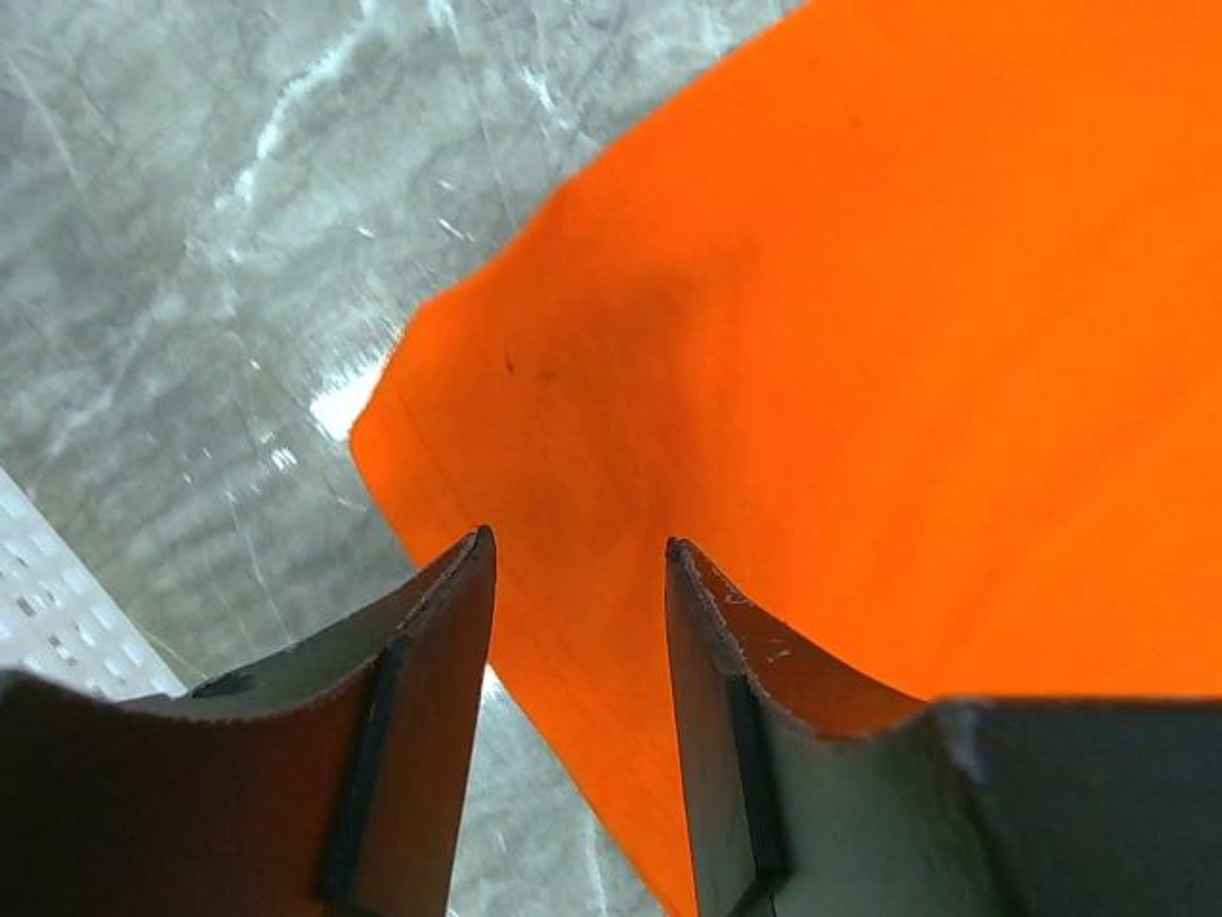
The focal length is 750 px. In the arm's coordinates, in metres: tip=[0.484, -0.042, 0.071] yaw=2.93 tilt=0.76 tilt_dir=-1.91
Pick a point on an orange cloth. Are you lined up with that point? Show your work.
Orange cloth: at (867, 325)
Going straight down, the gripper lands at: (563, 501)
Gap right in the picture ~ 0.084 m
Gap up in the picture ~ 0.049 m
Picture right, in the arm's axes = (cos(yaw), sin(yaw)) = (cos(2.93), sin(2.93)) = (-0.978, 0.210)
Picture up, in the arm's axes = (-sin(yaw), cos(yaw)) = (-0.210, -0.978)
Move = gap right * picture right + gap up * picture up = 0.084 * (-0.978, 0.210) + 0.049 * (-0.210, -0.978) = (-0.092, -0.030) m
New position = tip + move = (0.484, -0.042) + (-0.092, -0.030) = (0.392, -0.072) m
Distance to move = sqrt((-0.092)**2 + (-0.030)**2) = 0.097 m
Lined up (within 0.02 m)? 0.097 >= 0.02, so no
